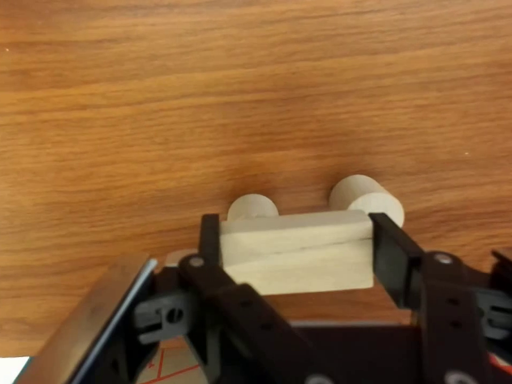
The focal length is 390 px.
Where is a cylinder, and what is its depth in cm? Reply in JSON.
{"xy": [358, 193], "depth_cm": 19.1}
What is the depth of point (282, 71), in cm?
19.9
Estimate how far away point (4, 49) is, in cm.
20.0
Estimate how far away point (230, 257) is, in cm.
15.6
